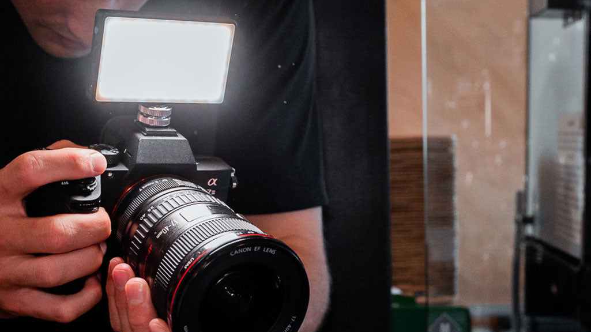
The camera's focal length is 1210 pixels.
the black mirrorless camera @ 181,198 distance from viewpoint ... 0.725 m.
